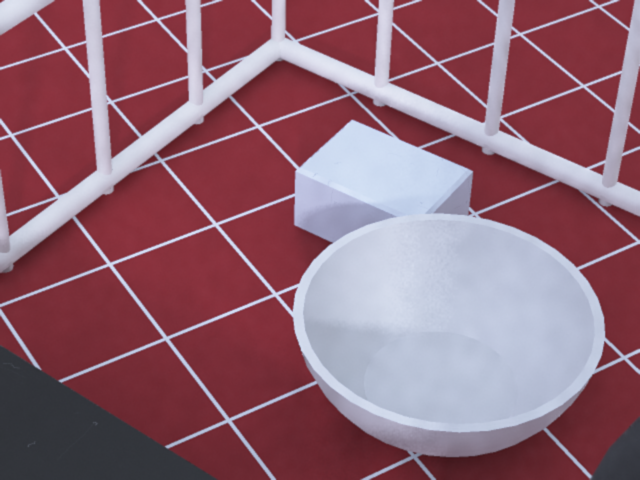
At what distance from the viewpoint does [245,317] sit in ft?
1.712

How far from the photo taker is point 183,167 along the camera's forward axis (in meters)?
0.578

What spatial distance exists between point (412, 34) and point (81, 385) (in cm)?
22.3

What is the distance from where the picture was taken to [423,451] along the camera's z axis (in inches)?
18.00

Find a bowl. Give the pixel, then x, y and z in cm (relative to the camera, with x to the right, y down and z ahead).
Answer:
(447, 332), at (4.0, 2.9, 51.3)

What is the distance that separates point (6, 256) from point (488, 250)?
6.18 inches

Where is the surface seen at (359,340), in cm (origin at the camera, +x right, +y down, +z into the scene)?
(1.2, 3.1, 50.4)

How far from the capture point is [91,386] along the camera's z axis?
498mm

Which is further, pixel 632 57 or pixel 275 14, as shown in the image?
pixel 275 14

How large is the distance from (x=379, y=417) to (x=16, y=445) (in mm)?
99

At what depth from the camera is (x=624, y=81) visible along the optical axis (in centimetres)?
53.3

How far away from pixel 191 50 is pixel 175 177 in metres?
0.046

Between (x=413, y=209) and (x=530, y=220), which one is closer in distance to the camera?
(x=413, y=209)

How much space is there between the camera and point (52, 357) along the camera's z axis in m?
0.506

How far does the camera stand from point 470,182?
0.543 m

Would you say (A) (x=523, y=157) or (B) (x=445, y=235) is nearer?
(B) (x=445, y=235)

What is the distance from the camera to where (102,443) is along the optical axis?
0.422m

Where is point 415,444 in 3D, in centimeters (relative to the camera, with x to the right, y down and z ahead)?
(2.7, 5.7, 45.2)
